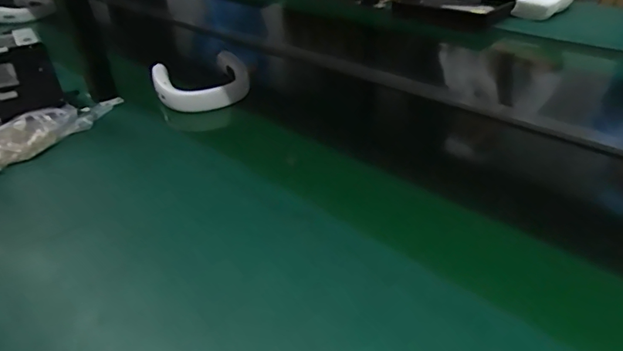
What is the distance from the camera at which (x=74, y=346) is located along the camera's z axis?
47.5 cm

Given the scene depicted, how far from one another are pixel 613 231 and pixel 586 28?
85.5 cm

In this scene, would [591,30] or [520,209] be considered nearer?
[591,30]

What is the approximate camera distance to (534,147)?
1.80m

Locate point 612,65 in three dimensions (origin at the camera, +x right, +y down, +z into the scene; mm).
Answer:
(991, -362, 1511)

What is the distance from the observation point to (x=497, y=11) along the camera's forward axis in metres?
1.28

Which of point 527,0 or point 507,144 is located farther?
point 507,144

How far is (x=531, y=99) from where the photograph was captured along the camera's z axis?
5.483 ft

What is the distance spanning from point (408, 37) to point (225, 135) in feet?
2.89

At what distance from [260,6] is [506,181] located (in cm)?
126.6

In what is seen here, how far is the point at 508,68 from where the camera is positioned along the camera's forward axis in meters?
1.62

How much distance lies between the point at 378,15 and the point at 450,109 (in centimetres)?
49.3

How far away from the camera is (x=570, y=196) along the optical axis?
1834mm

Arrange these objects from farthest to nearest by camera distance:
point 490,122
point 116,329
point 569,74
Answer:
point 490,122 → point 569,74 → point 116,329

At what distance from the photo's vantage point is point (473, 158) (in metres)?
1.88

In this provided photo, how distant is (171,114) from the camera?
0.92 meters

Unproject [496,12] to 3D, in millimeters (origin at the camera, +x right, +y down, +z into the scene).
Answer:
(521, -460, 1293)

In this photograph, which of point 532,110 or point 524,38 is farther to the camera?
point 532,110

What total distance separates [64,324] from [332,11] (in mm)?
1340

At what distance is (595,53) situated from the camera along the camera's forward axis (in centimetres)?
147.4

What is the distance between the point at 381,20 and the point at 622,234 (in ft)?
4.14

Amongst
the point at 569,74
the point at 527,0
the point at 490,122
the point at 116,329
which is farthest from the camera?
the point at 490,122

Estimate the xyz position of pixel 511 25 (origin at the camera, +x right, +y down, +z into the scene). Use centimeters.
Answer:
(58.2, -43.7, 133.9)
